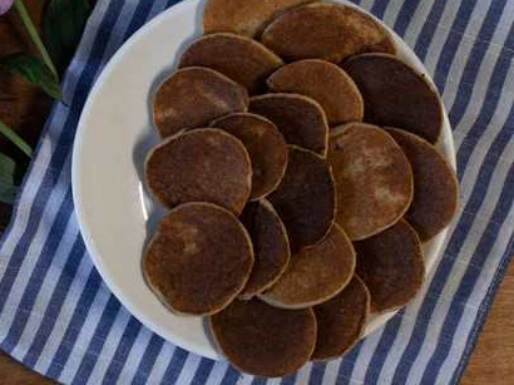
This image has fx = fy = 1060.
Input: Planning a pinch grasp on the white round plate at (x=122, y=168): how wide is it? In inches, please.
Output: 10.7 in
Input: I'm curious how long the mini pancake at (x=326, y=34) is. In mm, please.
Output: 90 mm
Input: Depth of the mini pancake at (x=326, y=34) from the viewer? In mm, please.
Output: 745 mm
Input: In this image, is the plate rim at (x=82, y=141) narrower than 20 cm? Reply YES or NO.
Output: NO
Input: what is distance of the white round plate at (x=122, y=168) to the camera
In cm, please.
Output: 76.6 cm
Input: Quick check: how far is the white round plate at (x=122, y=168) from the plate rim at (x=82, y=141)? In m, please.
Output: 0.037 m
